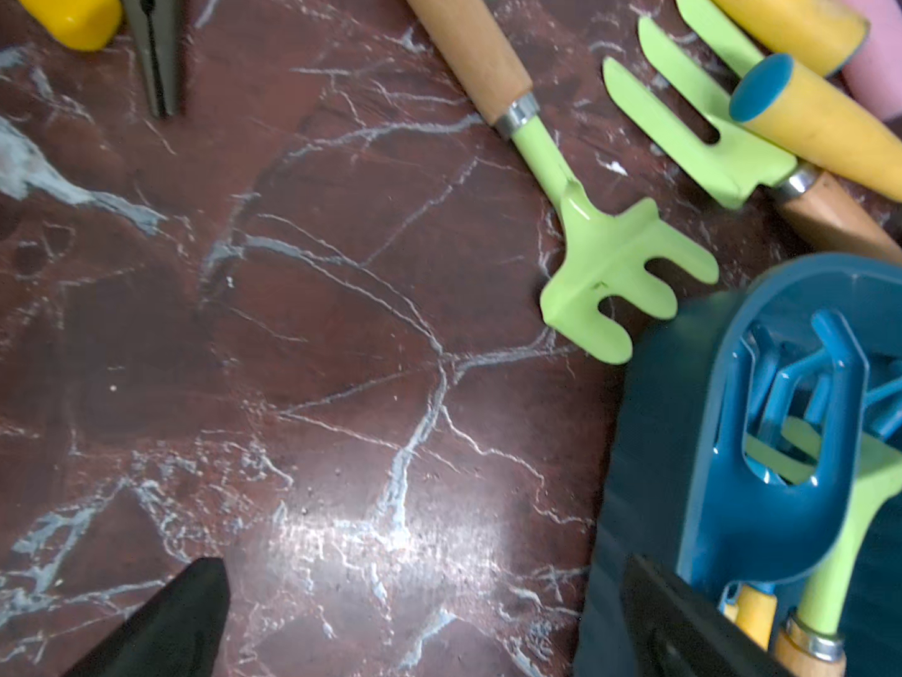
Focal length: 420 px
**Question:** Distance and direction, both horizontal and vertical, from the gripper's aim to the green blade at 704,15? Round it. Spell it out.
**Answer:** Right: five inches and up: five inches.

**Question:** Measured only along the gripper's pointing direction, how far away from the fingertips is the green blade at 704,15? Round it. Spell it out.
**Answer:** Seven inches.

